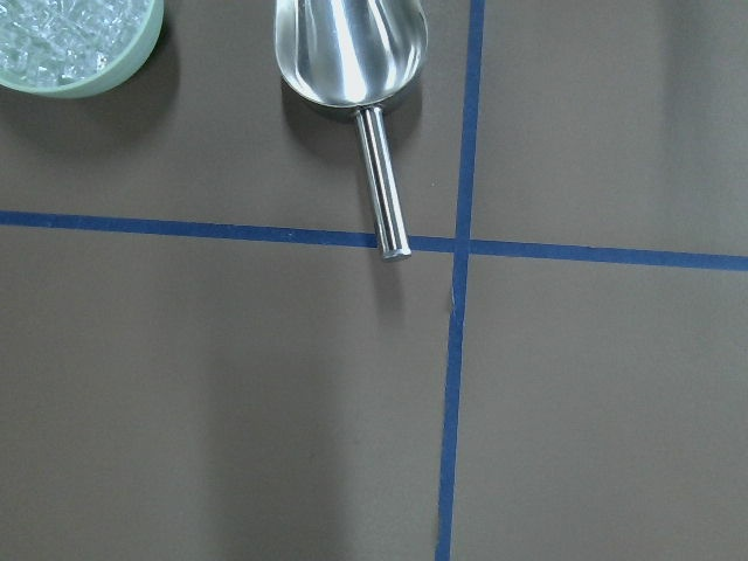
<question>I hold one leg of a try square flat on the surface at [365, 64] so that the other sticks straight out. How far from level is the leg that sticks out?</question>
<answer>89°</answer>
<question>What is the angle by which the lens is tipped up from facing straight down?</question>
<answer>2°</answer>
